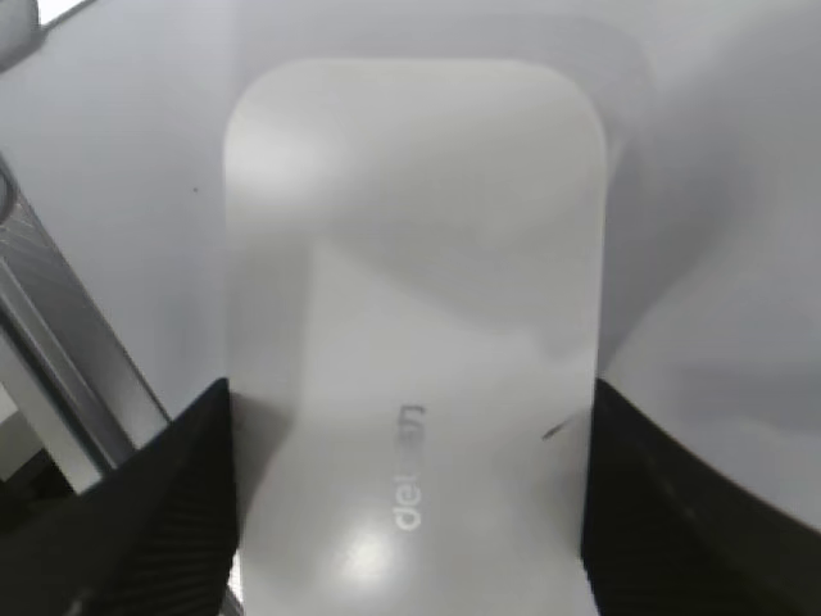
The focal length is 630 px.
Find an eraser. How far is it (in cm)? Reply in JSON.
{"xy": [411, 231], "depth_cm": 9.7}
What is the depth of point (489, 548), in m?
0.11
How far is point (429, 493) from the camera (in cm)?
10.8
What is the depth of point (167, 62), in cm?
13.4
